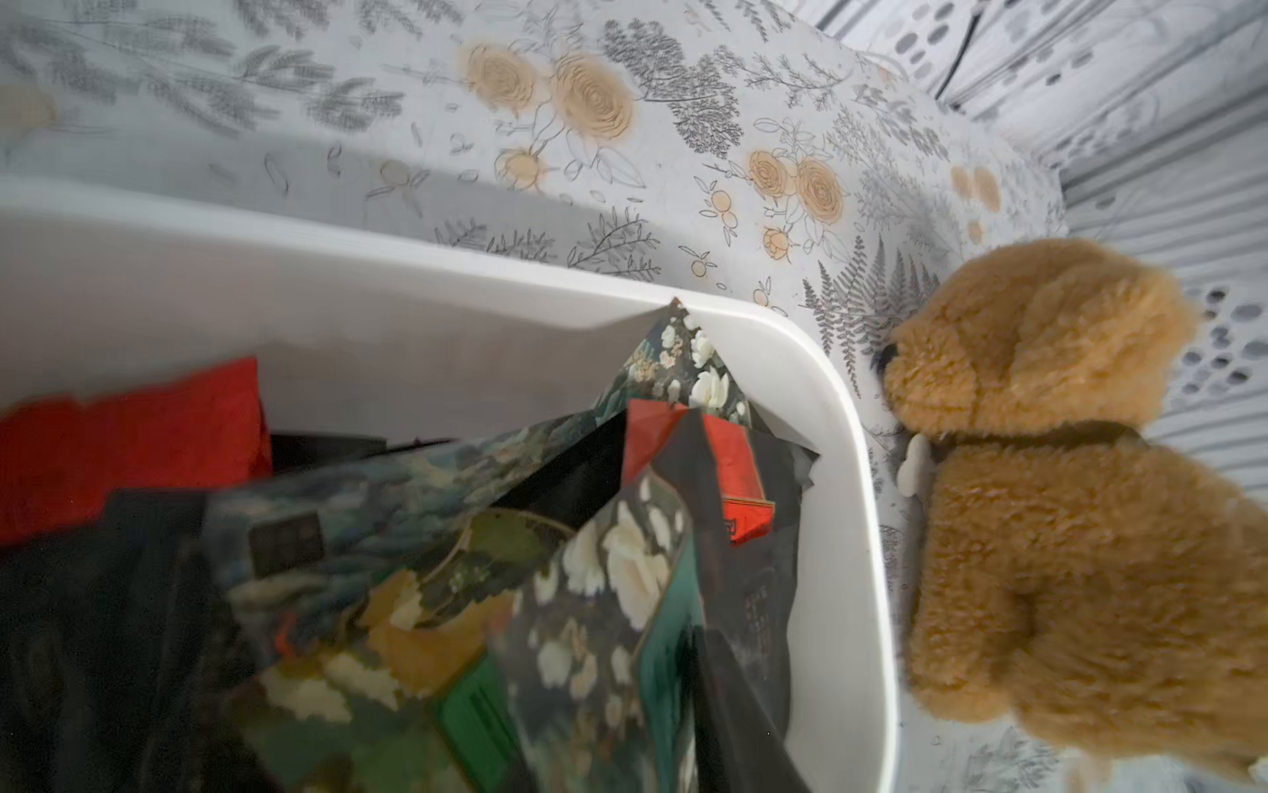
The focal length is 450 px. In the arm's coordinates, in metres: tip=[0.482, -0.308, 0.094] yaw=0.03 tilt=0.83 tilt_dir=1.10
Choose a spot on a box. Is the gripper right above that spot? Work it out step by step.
Box: pixel (857, 481)
Spot straight below the gripper: (544, 596)
Gap right in the image ≈ 0.093 m
Gap up in the image ≈ 0.037 m
Image right, in the arm's axes = (cos(yaw), sin(yaw)) = (cos(0.03), sin(0.03)) = (1.000, 0.030)
Image up, in the arm's axes = (-sin(yaw), cos(yaw)) = (-0.030, 1.000)
Move = gap right × image right + gap up × image up = 0.093 × (1.000, 0.030) + 0.037 × (-0.030, 1.000) = (0.092, 0.040) m
New position = tip + move = (0.482, -0.308) + (0.092, 0.040) = (0.574, -0.268) m
Length of the move = √(0.092² + 0.040²) = 0.100 m
Lined up (within 0.02 m)? 0.100 ≥ 0.02, so no
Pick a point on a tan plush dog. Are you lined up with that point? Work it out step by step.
Tan plush dog: pixel (1064, 481)
Spot straight below the gripper: (544, 596)
Gap right in the image ≈ 0.227 m
Gap up in the image ≈ 0.040 m
Image right, in the arm's axes = (cos(yaw), sin(yaw)) = (cos(0.03), sin(0.03)) = (1.000, 0.030)
Image up, in the arm's axes = (-sin(yaw), cos(yaw)) = (-0.030, 1.000)
Move = gap right × image right + gap up × image up = 0.227 × (1.000, 0.030) + 0.040 × (-0.030, 1.000) = (0.226, 0.047) m
New position = tip + move = (0.482, -0.308) + (0.226, 0.047) = (0.708, -0.261) m
Length of the move = √(0.226² + 0.047²) = 0.231 m
Lined up (within 0.02 m)? 0.231 ≥ 0.02, so no
